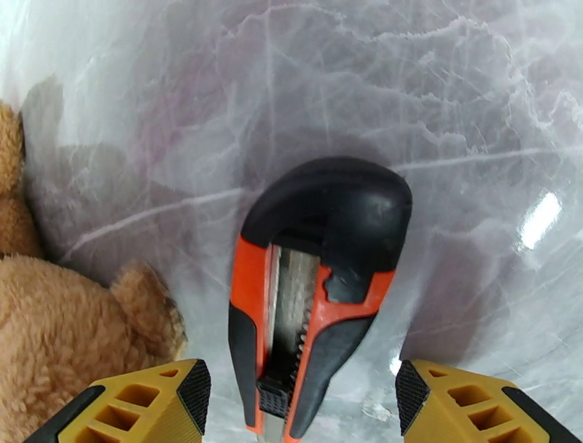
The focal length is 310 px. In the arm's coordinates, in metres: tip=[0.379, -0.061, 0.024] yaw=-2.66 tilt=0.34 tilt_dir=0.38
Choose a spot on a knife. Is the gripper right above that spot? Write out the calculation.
Knife: at (321, 277)
Where the gripper would land: (307, 375)
Error right in the picture ≈ 0.003 m
Error up in the picture ≈ 0.042 m
Picture right, in the arm's axes = (cos(yaw), sin(yaw)) = (cos(-2.66), sin(-2.66)) = (-0.886, -0.463)
Picture up, in the arm's axes = (-sin(yaw), cos(yaw)) = (0.463, -0.886)
Move = error right * picture right + error up * picture up = 0.003 * (-0.886, -0.463) + 0.042 * (0.463, -0.886) = (0.017, -0.039) m
Target = tip + move = (0.379, -0.061) + (0.017, -0.039) = (0.396, -0.100) m
Distance to move = sqrt(0.017^2 + (-0.039)^2) = 0.043 m
Lined up (within 0.02 m)? 0.043 >= 0.02, so no
